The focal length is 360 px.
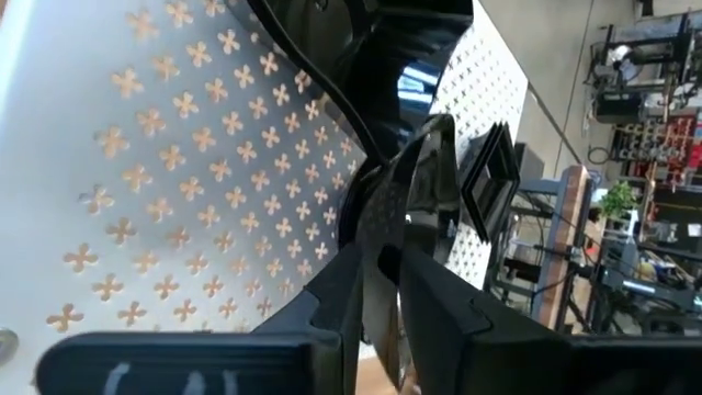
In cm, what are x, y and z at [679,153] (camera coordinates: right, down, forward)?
(338.6, -49.5, 364.9)

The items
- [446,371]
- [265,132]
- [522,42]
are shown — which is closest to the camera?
[446,371]

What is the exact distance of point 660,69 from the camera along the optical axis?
371.5cm

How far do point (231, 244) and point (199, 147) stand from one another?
0.114 ft

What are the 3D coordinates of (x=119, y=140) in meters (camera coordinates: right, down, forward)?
(-0.062, -0.016, 0.093)

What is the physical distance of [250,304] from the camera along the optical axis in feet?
0.434

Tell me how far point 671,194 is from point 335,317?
14.993 feet

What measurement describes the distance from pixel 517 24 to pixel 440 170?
2.981 meters

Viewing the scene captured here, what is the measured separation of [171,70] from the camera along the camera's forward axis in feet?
0.327

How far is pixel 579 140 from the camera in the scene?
394.8cm

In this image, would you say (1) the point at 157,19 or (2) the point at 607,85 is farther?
(2) the point at 607,85

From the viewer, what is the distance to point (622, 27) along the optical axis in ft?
13.565

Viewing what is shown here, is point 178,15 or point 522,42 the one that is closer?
point 178,15

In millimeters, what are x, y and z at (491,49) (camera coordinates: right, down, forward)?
(96, -105, 246)

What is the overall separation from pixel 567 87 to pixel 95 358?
431.1cm

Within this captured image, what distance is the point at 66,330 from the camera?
9.1 cm

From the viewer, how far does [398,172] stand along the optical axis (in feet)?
0.398

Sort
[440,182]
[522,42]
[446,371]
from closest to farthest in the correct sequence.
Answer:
[446,371] → [440,182] → [522,42]

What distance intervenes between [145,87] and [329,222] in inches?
3.41

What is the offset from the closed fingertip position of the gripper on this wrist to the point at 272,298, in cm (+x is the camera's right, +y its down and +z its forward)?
(-4.2, 2.0, 3.0)

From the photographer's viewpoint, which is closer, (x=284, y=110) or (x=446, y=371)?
(x=446, y=371)

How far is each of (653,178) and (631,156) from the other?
364 mm

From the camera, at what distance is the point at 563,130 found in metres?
3.640

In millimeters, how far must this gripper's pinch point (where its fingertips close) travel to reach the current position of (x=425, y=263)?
22

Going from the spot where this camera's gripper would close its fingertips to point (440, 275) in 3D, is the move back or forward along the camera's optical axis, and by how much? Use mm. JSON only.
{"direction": "back", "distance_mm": 28}

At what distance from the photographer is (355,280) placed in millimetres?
78

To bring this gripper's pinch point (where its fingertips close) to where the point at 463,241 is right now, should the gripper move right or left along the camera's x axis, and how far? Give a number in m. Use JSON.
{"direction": "right", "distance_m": 0.071}
